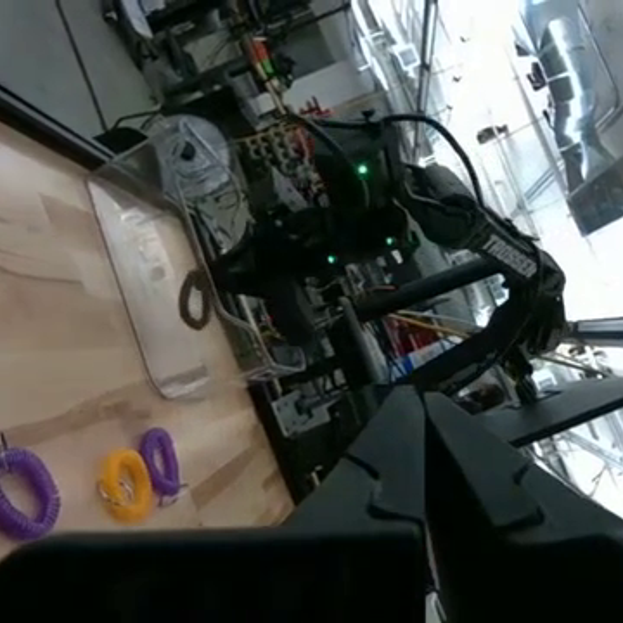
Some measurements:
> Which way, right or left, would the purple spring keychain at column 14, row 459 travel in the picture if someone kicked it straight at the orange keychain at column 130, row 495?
right
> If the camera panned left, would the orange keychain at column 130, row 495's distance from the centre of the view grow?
no
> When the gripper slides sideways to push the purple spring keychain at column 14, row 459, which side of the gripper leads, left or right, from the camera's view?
left
